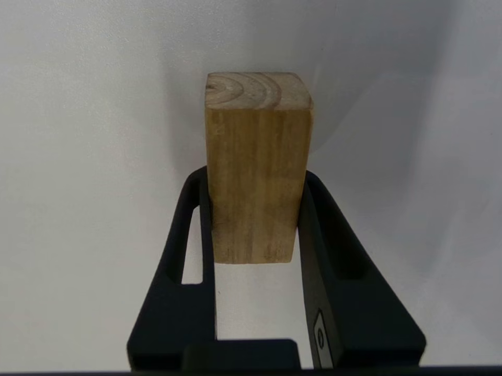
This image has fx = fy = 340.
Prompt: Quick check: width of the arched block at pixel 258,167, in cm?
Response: 2.8 centimetres.

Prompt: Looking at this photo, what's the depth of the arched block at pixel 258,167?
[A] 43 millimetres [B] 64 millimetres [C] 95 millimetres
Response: [C]

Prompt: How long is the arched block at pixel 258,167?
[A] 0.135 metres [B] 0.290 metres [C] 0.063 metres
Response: [C]

